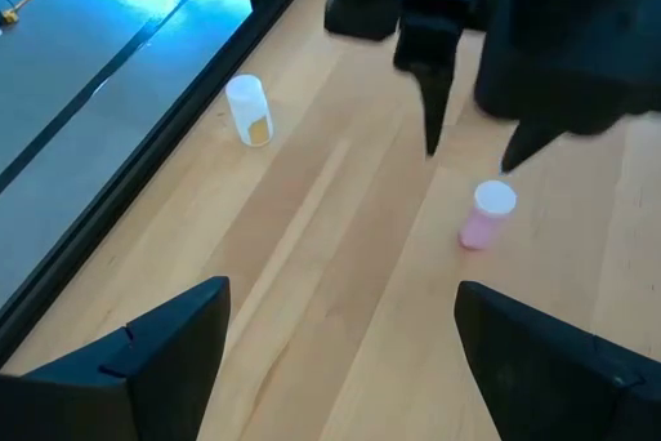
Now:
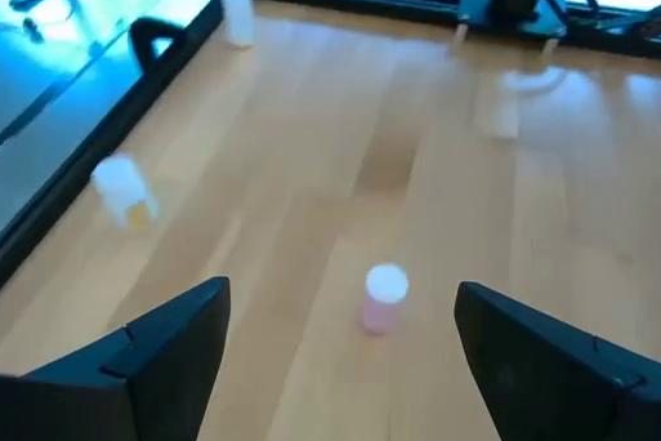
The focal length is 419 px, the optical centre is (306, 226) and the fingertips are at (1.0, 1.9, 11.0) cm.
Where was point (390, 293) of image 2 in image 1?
[499, 206]
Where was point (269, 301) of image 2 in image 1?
[372, 217]
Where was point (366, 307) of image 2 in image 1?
[468, 223]
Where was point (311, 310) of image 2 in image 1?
[411, 226]
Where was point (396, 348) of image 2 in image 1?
[493, 264]
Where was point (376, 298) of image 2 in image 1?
[484, 210]
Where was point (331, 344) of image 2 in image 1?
[429, 258]
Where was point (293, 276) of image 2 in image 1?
[395, 196]
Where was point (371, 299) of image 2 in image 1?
[478, 212]
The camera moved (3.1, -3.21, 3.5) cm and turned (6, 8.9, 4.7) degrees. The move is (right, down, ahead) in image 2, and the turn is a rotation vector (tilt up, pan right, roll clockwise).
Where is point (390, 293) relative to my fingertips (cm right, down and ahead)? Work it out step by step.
In image 1: (499, 206)
Lens distortion: small
Without the rotation = (499, 206) rotated by (-6, -8.9, -4.7) degrees = (424, 238)
Disparity in y = 238 - 293 = -55 px
Pixels from centre = 238 - 226 = 12 px
Depth = (focal length · move down - pixels from centre · move ahead) / disparity = (419 · (-3.21) - 12 · 3.5) / (-55) = (-1344.99 - 42) / (-55) = -1386.99 / (-55) = 25.2 cm
Right of the camera = (x - centre x) · depth / focal length = (390 - 306) · 25.2 / 419 = 5.1 cm
Down from the camera = (y - centre y) · depth / focal length = (293 - 226) · 25.2 / 419 = 4.0 cm
Offset = (right, down, depth) - fingertips = (5.1, 4.0, 25.2) - (1.0, 1.9, 11.0) = (4.1, 2.1, 14.2) cm
Between the fingers? no
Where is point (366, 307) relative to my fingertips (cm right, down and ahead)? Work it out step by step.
In image 1: (468, 223)
Lens distortion: small
Without the rotation = (468, 223) rotated by (-6, -8.9, -4.7) degrees = (398, 256)
Disparity in y = 256 - 307 = -51 px
Pixels from centre = 256 - 226 = 30 px
Depth = (focal length · move down - pixels from centre · move ahead) / disparity = (419 · (-3.21) - 30 · 3.5) / (-51) = (-1344.99 - 105) / (-51) = -1449.99 / (-51) = 28.4 cm
Right of the camera = (x - centre x) · depth / focal length = (366 - 306) · 28.4 / 419 = 4.1 cm
Down from the camera = (y - centre y) · depth / focal length = (307 - 226) · 28.4 / 419 = 5.5 cm
Offset = (right, down, depth) - fingertips = (4.1, 5.5, 28.4) - (1.0, 1.9, 11.0) = (3.1, 3.6, 17.4) cm
Between the fingers? no
